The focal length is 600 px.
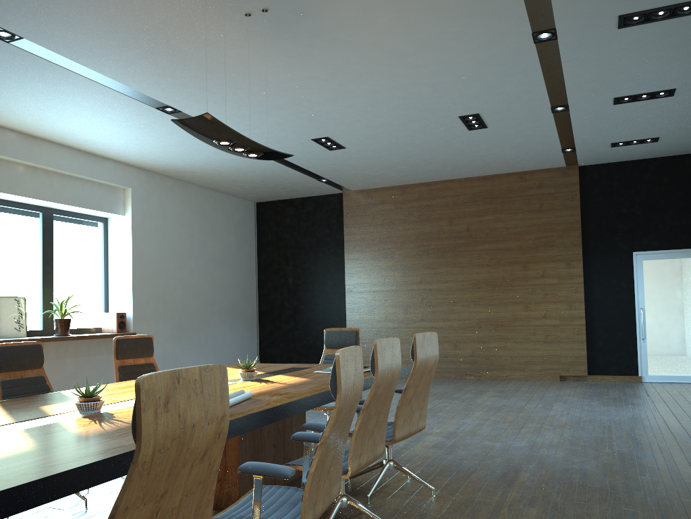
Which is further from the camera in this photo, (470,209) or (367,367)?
(470,209)

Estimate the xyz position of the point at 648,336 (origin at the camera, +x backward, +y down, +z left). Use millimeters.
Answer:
(-9914, 823, -5031)

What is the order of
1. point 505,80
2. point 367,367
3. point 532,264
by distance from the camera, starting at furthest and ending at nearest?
point 532,264 > point 505,80 > point 367,367

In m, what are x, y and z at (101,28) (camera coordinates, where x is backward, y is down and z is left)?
(-5.02, -2.17, 2.05)

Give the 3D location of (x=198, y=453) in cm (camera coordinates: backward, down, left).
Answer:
(-184, 51, 45)

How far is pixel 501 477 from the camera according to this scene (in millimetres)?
4524

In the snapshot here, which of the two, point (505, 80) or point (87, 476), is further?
point (505, 80)

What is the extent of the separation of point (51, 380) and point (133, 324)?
1606 mm

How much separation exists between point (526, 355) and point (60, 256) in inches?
307

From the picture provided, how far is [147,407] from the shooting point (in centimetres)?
161

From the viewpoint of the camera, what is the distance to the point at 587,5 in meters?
4.85

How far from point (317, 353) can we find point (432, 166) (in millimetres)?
4498

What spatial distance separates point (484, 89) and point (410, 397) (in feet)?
13.3

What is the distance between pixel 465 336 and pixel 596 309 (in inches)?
89.6

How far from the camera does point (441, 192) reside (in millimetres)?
11240

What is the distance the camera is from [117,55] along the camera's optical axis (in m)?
5.54

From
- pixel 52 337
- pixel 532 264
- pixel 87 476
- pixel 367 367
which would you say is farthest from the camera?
pixel 532 264

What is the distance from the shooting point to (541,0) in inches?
188

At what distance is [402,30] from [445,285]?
6.50 m

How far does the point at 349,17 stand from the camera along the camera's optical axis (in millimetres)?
4950

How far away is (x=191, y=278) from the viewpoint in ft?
35.6

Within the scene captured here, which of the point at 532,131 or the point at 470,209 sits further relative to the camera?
the point at 470,209

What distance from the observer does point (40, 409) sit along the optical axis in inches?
127
